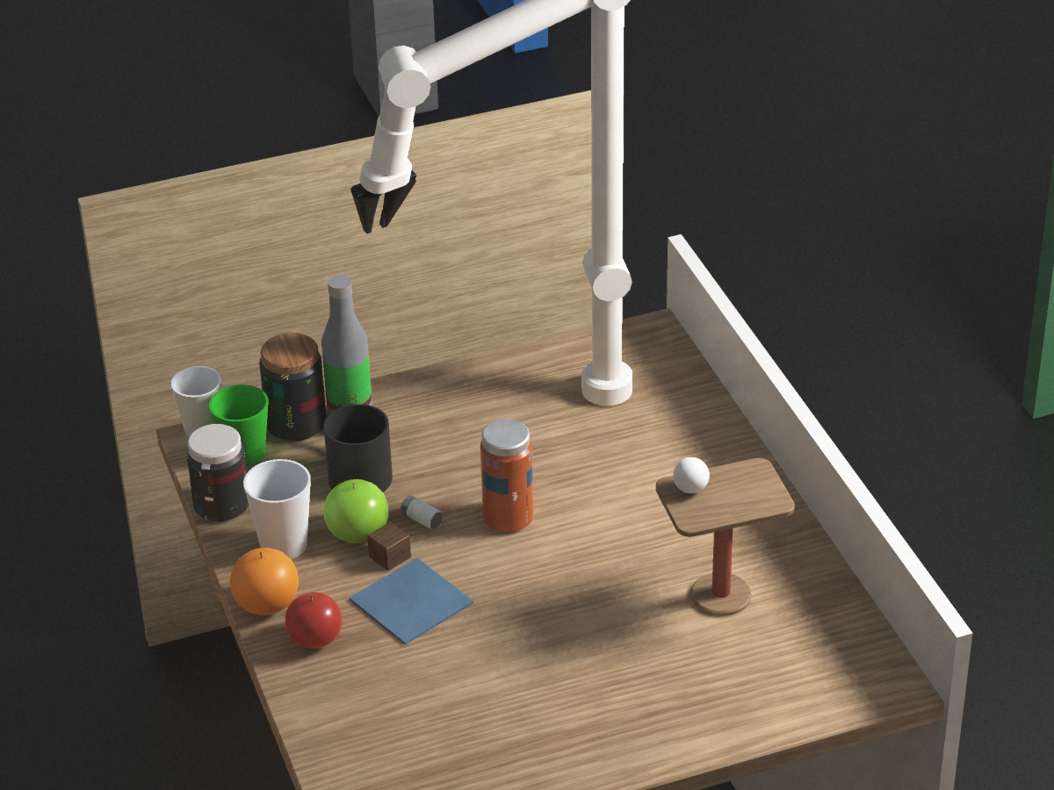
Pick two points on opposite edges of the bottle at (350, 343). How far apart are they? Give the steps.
Real size: about 5.9 cm
Edge pixels: (321, 345), (367, 342)
Apparent size = sqrt((367 - 321)^2 + (345 - 342)^2) = 46 px
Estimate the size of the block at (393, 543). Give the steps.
Real size: about 5.6 cm
Edge pixels: (370, 557), (408, 534)
Apparent size = sqrt((408 - 370)^2 + (557 - 534)^2) = 44 px
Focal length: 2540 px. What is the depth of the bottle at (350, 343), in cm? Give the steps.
Distance from the camera = focal length * real size / apparent size = 2540 * 5.9 / 46 = 325.8 cm
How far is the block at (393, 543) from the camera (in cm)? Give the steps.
Distance from the camera = focal length * real size / apparent size = 2540 * 5.6 / 44 = 323.3 cm
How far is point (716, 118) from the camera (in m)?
5.27
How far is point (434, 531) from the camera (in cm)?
321.5
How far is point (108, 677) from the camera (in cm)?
401.6
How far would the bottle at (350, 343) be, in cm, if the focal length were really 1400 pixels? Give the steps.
Distance from the camera = focal length * real size / apparent size = 1400 * 5.9 / 46 = 179.6 cm
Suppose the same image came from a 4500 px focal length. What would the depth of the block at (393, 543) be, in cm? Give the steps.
Distance from the camera = focal length * real size / apparent size = 4500 * 5.6 / 44 = 572.7 cm
